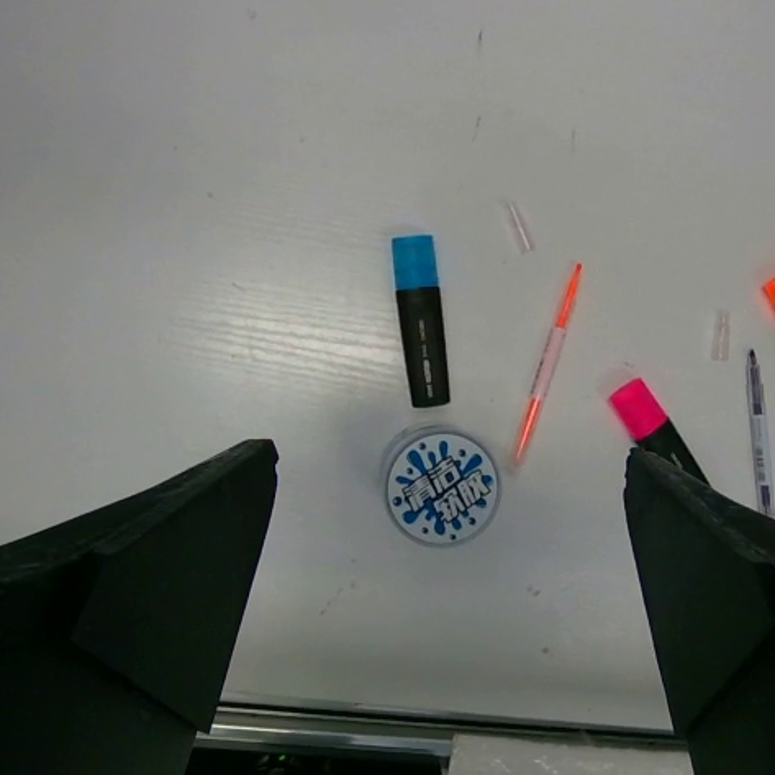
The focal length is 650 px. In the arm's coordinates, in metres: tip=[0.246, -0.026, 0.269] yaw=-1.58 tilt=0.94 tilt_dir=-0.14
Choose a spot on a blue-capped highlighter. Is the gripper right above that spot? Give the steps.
Blue-capped highlighter: at (418, 300)
Spot straight below the gripper: (393, 433)
Error right in the picture ≈ 0.013 m
Error up in the picture ≈ 0.081 m
Picture right, in the arm's axes = (cos(yaw), sin(yaw)) = (cos(-1.58), sin(-1.58)) = (-0.009, -1.000)
Picture up, in the arm's axes = (-sin(yaw), cos(yaw)) = (1.000, -0.009)
Move = error right × picture right + error up × picture up = 0.013 × (-0.009, -1.000) + 0.081 × (1.000, -0.009) = (0.081, -0.014) m
Target = tip + move = (0.246, -0.026) + (0.081, -0.014) = (0.327, -0.040) m
Distance to move = √(0.081² + (-0.014)²) = 0.082 m
Lined up (within 0.02 m)? 0.082 ≥ 0.02, so no
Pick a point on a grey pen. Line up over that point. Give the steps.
Grey pen: at (757, 407)
Spot straight below the gripper: (393, 433)
Error right in the picture ≈ 0.247 m
Error up in the picture ≈ 0.019 m
Picture right, in the arm's axes = (cos(yaw), sin(yaw)) = (cos(-1.58), sin(-1.58)) = (-0.009, -1.000)
Picture up, in the arm's axes = (-sin(yaw), cos(yaw)) = (1.000, -0.009)
Move = error right × picture right + error up × picture up = 0.247 × (-0.009, -1.000) + 0.019 × (1.000, -0.009) = (0.017, -0.247) m
Target = tip + move = (0.246, -0.026) + (0.017, -0.247) = (0.263, -0.273) m
Distance to move = √(0.017² + (-0.247)²) = 0.248 m
Lined up before moving (within 0.02 m)? 0.248 ≥ 0.02, so no
